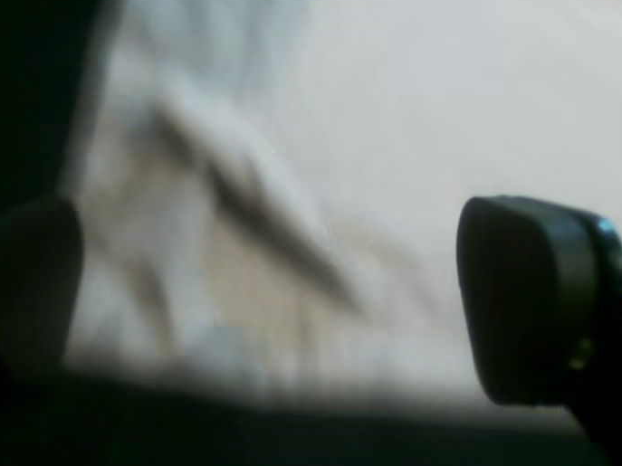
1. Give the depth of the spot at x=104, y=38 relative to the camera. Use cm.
20.1 cm
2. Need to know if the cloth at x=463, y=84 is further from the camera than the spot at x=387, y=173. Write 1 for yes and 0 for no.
1
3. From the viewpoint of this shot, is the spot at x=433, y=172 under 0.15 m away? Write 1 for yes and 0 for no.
0
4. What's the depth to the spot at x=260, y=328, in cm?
19.0 cm
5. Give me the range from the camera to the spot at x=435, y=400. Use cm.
20.8 cm
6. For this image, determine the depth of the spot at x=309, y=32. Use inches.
9.8 in
